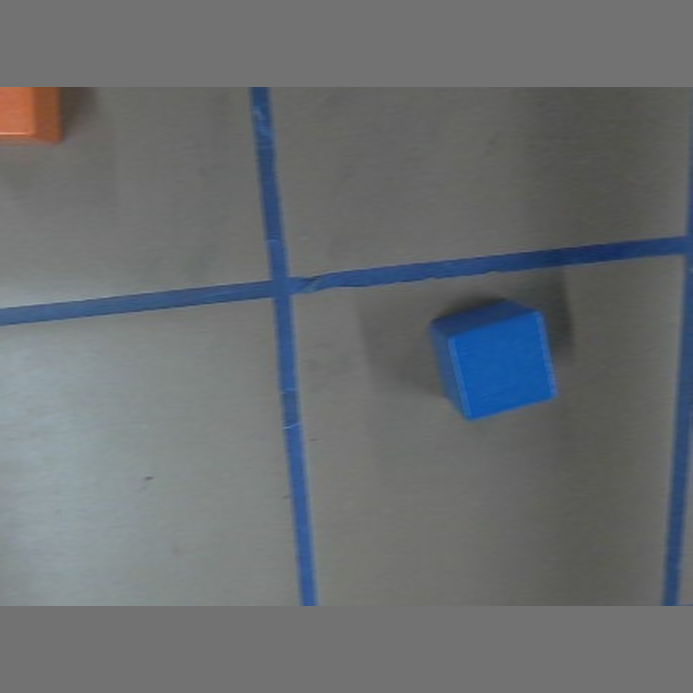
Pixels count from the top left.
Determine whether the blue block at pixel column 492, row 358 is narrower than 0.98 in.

no

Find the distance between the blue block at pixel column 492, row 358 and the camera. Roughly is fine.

15 in

